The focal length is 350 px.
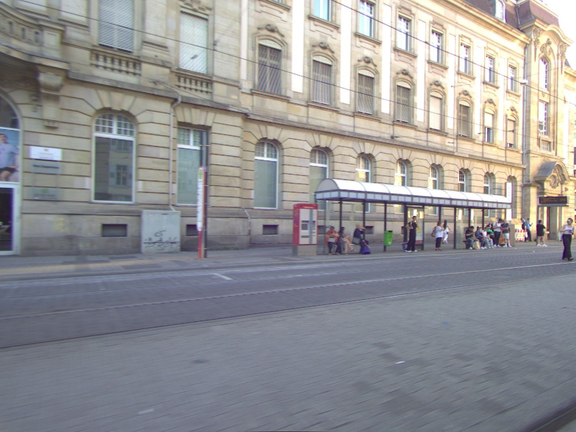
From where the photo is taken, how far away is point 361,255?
1329cm

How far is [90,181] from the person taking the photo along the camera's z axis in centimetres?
1386

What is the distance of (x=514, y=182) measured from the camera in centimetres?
3110

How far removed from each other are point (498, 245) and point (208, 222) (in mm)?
15536

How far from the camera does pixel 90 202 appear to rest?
43.9 feet

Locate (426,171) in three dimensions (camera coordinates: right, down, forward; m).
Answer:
(9.79, -3.01, 25.08)

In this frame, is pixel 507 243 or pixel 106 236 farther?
pixel 507 243

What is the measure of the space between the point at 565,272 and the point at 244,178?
42.9 feet

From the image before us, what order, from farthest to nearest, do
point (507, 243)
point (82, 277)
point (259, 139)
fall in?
point (507, 243), point (259, 139), point (82, 277)

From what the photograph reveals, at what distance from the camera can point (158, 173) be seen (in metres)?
14.7

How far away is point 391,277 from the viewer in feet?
27.9

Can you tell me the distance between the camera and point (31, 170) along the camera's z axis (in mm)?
12489

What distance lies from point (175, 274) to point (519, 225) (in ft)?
102

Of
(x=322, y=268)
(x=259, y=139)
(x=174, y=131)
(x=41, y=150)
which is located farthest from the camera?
(x=259, y=139)

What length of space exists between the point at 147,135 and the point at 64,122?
2.84 meters

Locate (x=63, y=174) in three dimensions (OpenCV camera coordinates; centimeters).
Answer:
(-820, -146, 1300)

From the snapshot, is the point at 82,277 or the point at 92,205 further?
the point at 92,205

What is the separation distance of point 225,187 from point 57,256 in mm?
7286

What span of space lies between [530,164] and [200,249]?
103ft

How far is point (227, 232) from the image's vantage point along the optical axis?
53.3 feet

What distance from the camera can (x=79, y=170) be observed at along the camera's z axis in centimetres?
1325

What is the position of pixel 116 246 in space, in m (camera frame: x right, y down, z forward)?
(-6.56, 1.12, 13.61)

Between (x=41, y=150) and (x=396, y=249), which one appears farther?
(x=396, y=249)
